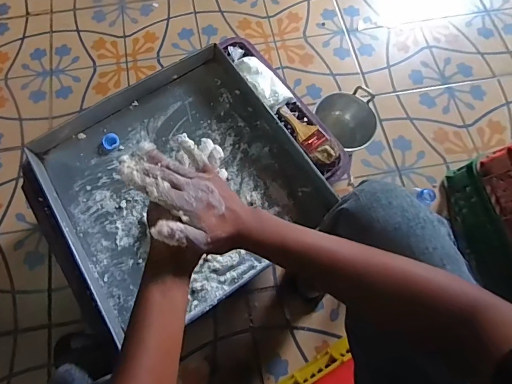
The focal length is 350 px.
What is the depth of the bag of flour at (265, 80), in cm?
77.1
